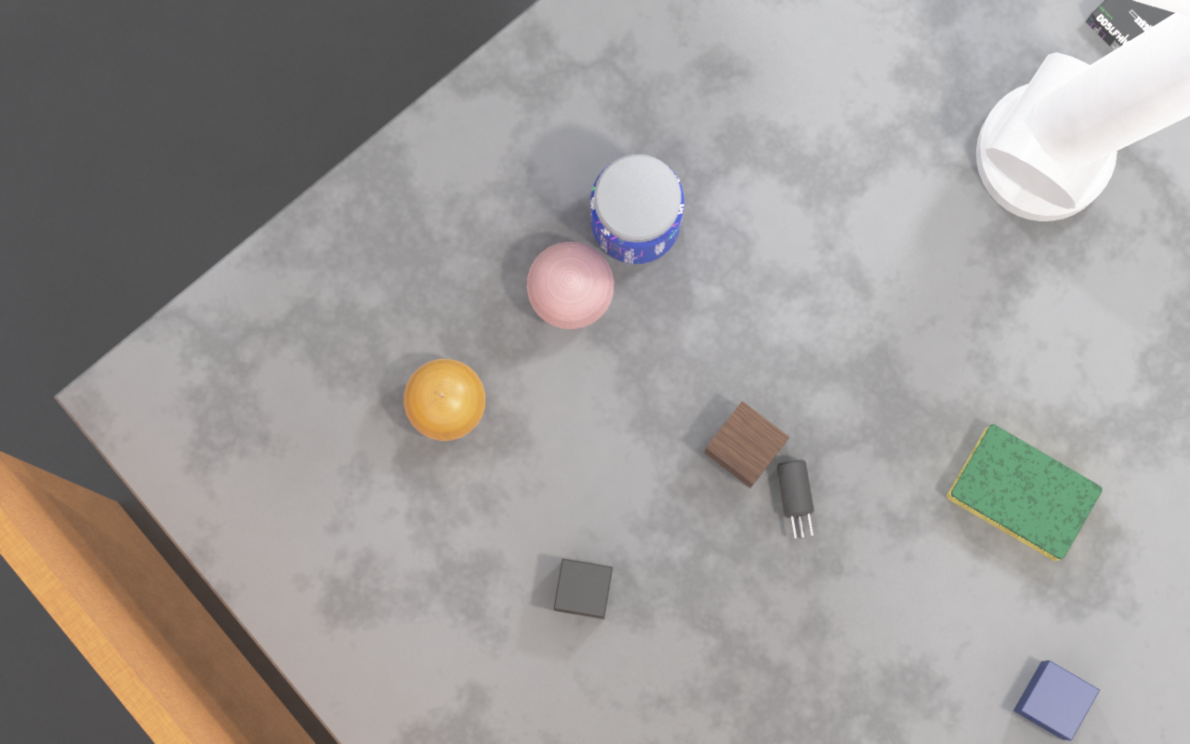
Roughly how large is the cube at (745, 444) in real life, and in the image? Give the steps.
Actual size ≈ 4.9 cm
Opposite edges: (726, 470), (765, 419)
Size in pixels = √((765 − 726)² + (470 − 419)²) = 64 px
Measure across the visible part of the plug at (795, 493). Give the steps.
Actual size ≈ 6.1 cm
Opposite edges: (790, 462), (803, 538)
Size in pixels = √((803 − 790)² + (538 − 462)²) = 77 px
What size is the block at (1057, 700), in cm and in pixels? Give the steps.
Actual size ≈ 4.8 cm
Opposite edges: (1029, 684), (1084, 716)
Size in pixels = √((1084 − 1029)² + (716 − 684)²) = 64 px
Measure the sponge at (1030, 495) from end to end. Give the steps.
Actual size ≈ 9.9 cm
Opposite edges: (968, 459), (1082, 526)
Size in pixels = √((1082 − 968)² + (526 − 459)²) = 132 px
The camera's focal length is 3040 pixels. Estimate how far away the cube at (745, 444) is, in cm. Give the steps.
Depth = focal length × actual size ÷ size in pixels = 3040 × 4.9 ÷ 64 = 232.8 cm
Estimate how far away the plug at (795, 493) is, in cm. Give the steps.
Depth = focal length × actual size ÷ size in pixels = 3040 × 6.1 ÷ 77 = 240.8 cm
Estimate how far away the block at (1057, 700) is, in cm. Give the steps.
Depth = focal length × actual size ÷ size in pixels = 3040 × 4.8 ÷ 64 = 228.0 cm
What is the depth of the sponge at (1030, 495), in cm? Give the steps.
Depth = focal length × actual size ÷ size in pixels = 3040 × 9.9 ÷ 132 = 228.0 cm
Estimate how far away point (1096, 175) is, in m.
2.26
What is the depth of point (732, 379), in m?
2.35
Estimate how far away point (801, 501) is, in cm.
230.6
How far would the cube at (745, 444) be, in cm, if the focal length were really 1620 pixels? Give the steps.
Depth = focal length × actual size ÷ size in pixels = 1620 × 4.9 ÷ 64 = 124.0 cm
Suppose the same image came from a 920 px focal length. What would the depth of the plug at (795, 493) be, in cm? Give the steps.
Depth = focal length × actual size ÷ size in pixels = 920 × 6.1 ÷ 77 = 72.9 cm
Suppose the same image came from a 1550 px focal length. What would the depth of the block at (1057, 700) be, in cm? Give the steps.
Depth = focal length × actual size ÷ size in pixels = 1550 × 4.8 ÷ 64 = 116.2 cm
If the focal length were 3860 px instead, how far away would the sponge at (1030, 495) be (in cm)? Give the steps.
Depth = focal length × actual size ÷ size in pixels = 3860 × 9.9 ÷ 132 = 289.5 cm
